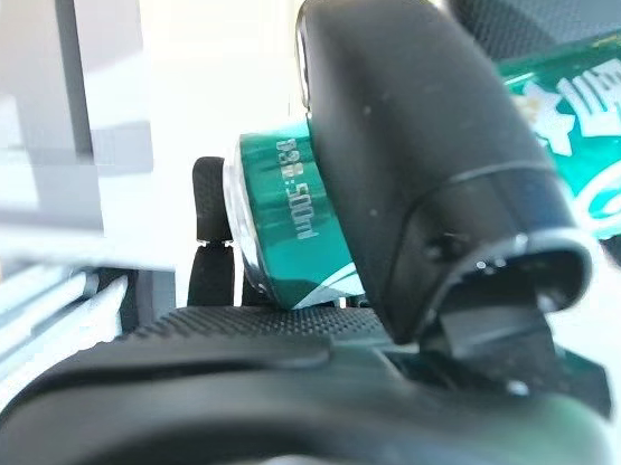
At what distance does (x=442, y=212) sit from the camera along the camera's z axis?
0.143ft

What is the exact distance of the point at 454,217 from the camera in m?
0.043

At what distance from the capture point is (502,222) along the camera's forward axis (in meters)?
0.042

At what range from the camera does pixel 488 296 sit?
5.1 cm

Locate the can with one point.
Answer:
(274,231)

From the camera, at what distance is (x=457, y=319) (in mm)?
51

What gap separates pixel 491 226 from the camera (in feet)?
0.138
